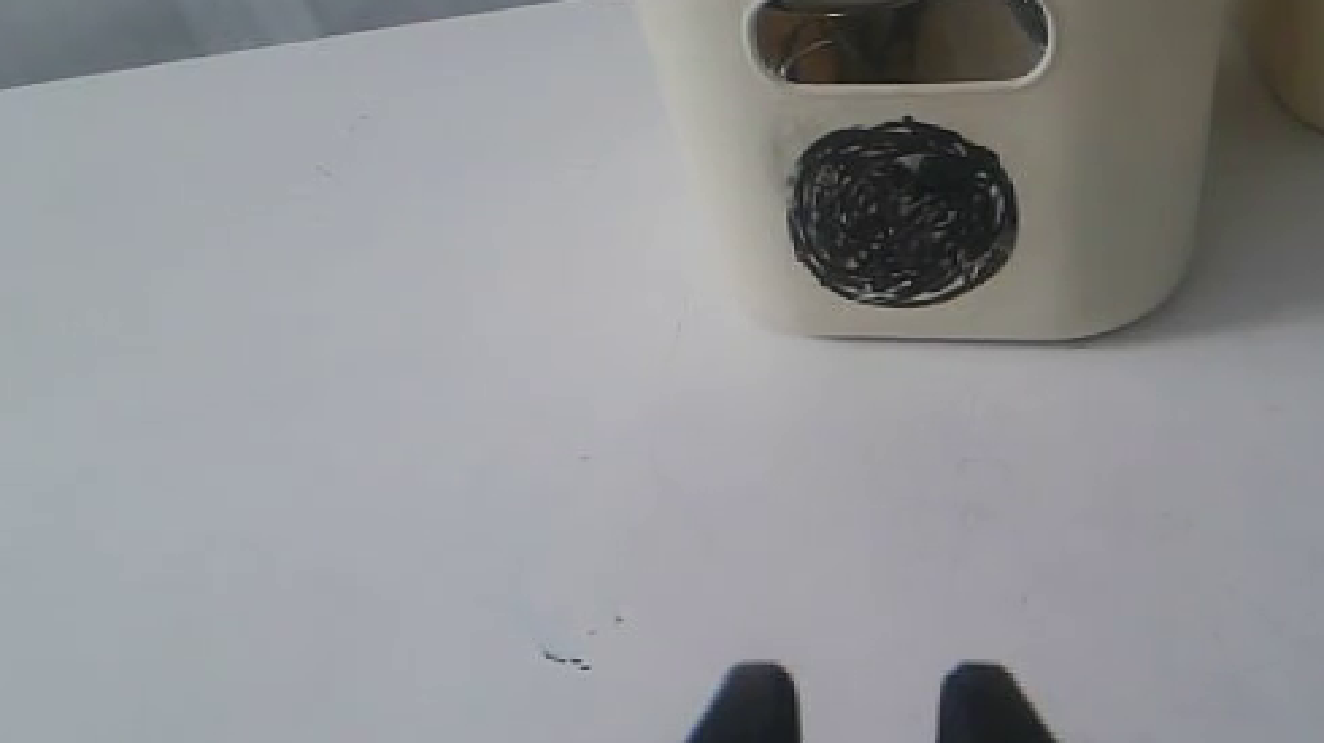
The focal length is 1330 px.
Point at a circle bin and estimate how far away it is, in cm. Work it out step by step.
Position in the image: (1001, 187)
Opposite edges: (660, 78), (1214, 78)
Apparent size = 1214 - 660 = 554 px
Physical size: about 15.4 cm
Depth = focal length * physical size / apparent size = 1330 * 15.4 / 554 = 37.0 cm
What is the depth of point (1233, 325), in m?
0.419
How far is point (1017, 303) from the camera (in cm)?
40.5
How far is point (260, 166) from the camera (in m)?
0.583
